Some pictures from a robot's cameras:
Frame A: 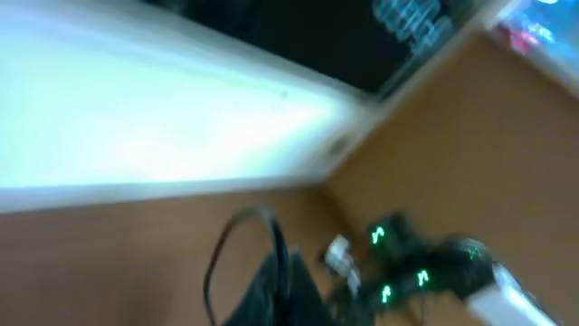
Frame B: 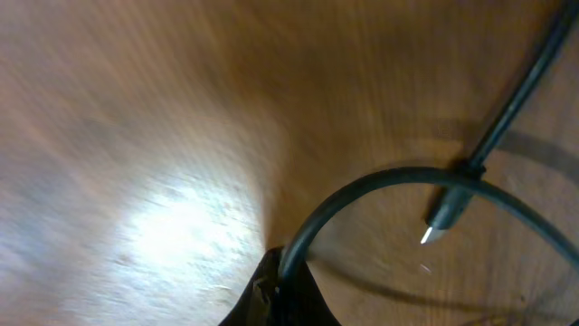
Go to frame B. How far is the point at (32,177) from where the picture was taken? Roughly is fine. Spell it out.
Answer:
three inches
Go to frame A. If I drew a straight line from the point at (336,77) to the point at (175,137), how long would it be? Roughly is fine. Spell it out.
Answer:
nineteen inches
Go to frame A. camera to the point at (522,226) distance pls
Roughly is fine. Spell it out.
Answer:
thirty-three inches
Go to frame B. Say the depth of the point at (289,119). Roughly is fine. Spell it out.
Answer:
three inches
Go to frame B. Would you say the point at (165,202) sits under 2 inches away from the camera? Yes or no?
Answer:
no
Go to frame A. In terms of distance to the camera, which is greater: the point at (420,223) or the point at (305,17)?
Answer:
the point at (420,223)
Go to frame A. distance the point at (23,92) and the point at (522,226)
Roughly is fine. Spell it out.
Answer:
forty-five inches
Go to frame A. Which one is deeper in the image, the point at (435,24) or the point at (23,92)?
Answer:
the point at (435,24)
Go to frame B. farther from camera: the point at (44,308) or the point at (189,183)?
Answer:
the point at (44,308)
